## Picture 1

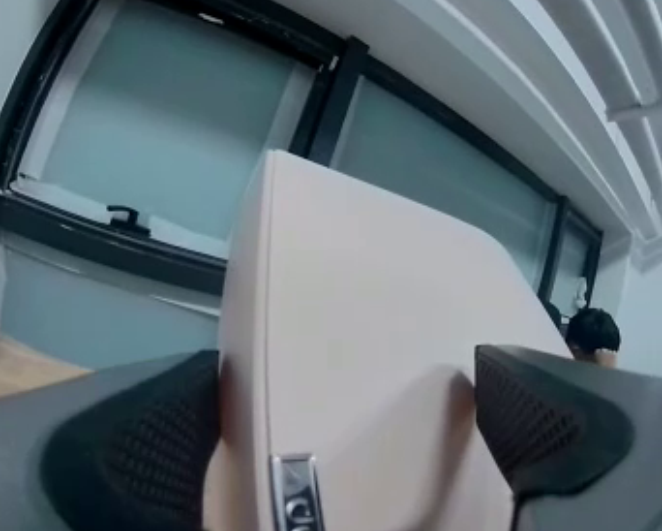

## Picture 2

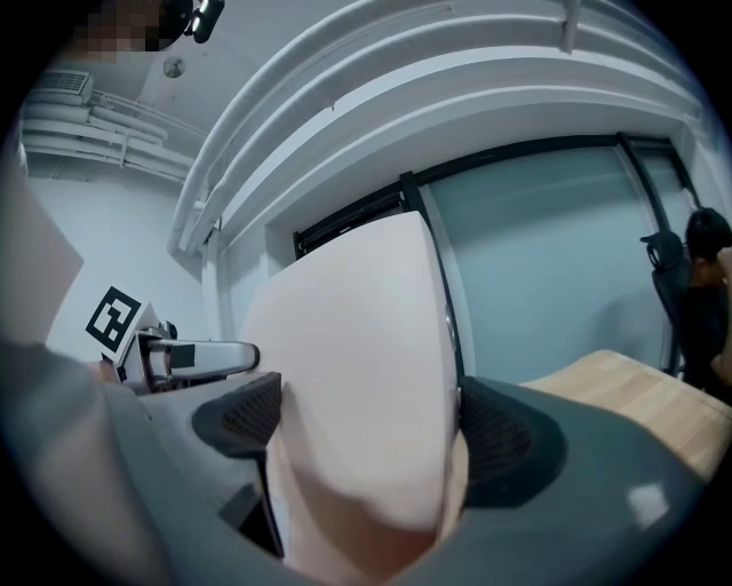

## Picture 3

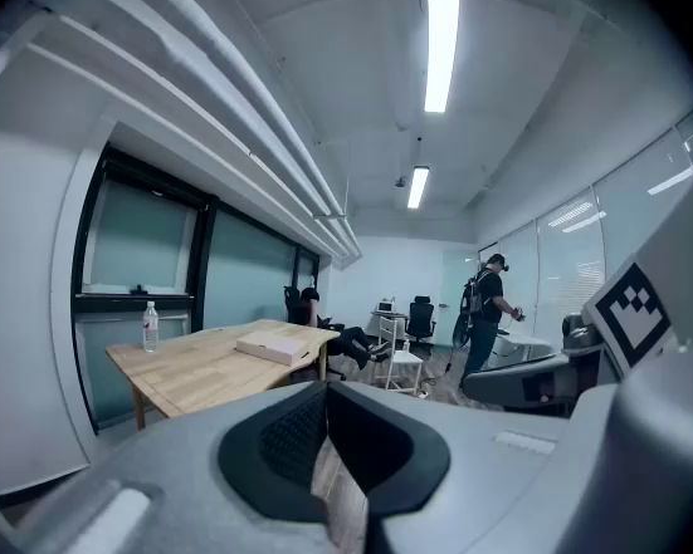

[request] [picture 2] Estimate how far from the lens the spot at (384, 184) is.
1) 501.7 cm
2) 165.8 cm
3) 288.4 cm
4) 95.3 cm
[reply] 4
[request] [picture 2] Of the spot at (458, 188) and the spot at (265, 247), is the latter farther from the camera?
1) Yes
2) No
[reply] 1
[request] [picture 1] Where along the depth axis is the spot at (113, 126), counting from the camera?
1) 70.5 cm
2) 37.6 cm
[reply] 1
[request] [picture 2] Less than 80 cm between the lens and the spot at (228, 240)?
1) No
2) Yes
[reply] 1
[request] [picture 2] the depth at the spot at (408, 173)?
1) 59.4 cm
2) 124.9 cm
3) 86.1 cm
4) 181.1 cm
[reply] 3
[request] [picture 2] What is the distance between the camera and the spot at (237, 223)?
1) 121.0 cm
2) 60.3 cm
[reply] 1
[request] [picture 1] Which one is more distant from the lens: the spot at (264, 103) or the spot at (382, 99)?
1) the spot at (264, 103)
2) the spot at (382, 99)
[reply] 2
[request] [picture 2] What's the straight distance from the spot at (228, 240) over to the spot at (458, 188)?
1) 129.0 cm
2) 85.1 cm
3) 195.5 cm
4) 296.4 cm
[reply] 3
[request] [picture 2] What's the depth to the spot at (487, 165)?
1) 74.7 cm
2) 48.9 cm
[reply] 1
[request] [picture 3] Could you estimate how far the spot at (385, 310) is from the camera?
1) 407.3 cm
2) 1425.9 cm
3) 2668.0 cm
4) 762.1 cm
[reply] 1
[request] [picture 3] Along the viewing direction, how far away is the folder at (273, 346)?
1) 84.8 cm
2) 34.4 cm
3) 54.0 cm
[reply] 1
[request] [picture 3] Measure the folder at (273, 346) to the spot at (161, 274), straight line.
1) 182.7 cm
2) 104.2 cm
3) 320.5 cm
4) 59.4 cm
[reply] 2
